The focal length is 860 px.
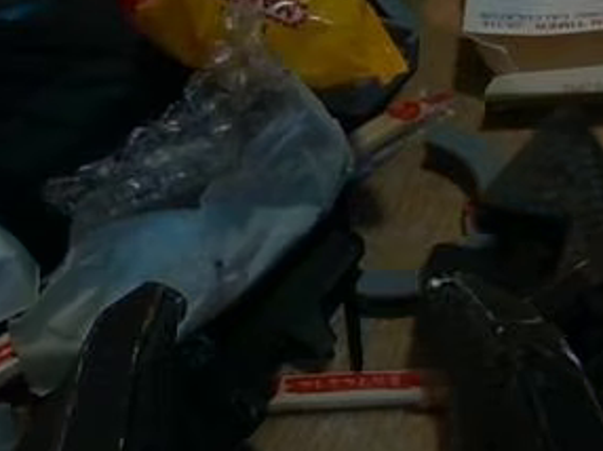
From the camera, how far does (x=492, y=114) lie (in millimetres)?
287

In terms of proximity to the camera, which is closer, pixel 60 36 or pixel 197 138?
pixel 197 138

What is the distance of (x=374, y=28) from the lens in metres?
0.24

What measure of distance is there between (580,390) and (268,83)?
15.1cm

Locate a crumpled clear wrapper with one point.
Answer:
[214,148]

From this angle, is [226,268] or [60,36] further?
[60,36]

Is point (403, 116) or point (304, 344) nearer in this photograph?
point (304, 344)

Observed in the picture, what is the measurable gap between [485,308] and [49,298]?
0.13 meters

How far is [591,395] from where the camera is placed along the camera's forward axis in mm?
87

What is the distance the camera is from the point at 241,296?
0.23 meters

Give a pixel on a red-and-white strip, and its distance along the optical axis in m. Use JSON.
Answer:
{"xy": [351, 388], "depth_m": 0.235}

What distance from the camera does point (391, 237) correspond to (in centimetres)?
26.8

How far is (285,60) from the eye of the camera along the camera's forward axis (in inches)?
9.38

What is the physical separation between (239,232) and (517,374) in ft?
0.48

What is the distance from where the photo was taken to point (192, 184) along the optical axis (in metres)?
0.22

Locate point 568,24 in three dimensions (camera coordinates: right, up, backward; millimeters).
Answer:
(84, 64, -280)

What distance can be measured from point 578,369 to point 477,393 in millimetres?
13

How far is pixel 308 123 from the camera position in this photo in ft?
0.76

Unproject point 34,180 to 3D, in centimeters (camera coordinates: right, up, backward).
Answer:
(-7.3, 1.2, -23.5)
